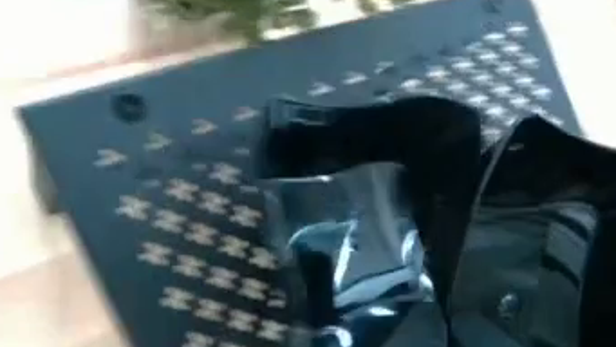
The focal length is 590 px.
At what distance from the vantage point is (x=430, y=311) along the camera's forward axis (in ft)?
0.32

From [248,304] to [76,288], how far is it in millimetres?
160

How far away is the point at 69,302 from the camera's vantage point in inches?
12.74

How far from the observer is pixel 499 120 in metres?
0.26

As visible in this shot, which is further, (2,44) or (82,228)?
(2,44)

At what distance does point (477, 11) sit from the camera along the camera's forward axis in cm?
27.0

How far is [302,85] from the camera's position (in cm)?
22.7

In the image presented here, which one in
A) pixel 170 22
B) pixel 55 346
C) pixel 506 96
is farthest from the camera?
pixel 170 22

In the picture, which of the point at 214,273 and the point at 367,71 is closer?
the point at 214,273

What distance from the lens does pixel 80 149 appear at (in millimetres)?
195

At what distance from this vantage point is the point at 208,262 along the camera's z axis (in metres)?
0.20

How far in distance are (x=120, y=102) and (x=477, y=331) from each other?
0.15m

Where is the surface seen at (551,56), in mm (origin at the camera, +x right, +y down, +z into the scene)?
(123, -59, 286)

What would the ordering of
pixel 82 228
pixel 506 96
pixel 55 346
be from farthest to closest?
pixel 55 346, pixel 506 96, pixel 82 228

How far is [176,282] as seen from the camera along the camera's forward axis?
19.7cm

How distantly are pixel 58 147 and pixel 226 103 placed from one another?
0.06 metres

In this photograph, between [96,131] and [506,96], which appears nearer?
[96,131]

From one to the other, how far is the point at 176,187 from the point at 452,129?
96mm

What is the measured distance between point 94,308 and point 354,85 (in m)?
0.19

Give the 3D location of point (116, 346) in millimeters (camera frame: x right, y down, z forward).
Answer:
(-102, 94, 327)

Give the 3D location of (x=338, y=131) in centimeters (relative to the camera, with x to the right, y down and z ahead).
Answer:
(1.1, -1.4, 19.8)

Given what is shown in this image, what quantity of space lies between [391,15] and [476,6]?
50mm

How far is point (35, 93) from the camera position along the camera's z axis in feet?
1.12
